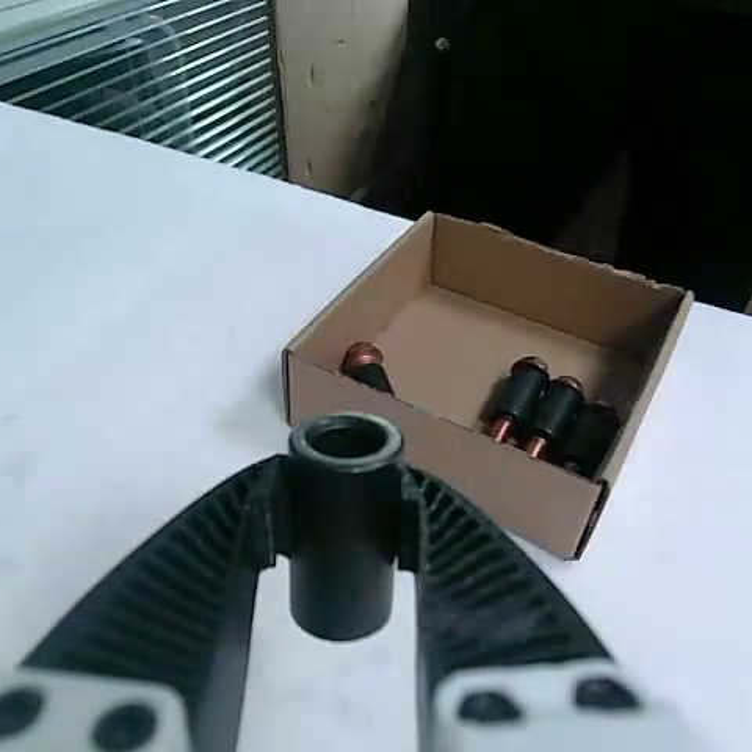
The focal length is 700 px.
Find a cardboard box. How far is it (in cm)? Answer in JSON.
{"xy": [464, 298], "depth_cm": 43.6}
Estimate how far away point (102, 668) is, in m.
0.081
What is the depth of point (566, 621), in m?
0.091
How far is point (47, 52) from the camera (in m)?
0.770
